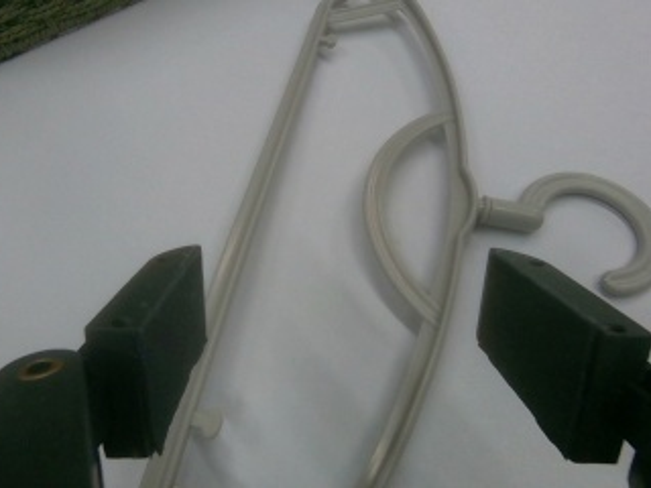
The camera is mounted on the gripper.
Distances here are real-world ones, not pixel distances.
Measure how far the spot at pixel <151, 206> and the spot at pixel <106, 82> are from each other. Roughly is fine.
11 cm
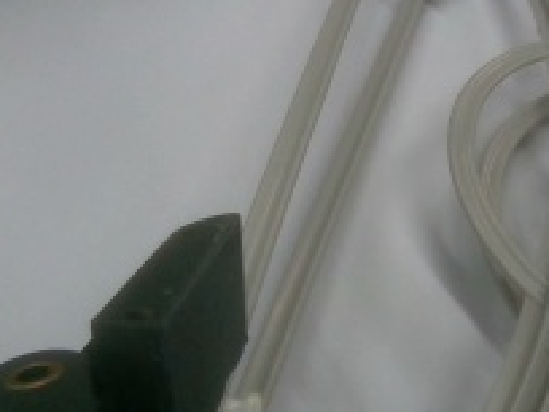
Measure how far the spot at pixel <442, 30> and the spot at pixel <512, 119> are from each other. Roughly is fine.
7 cm
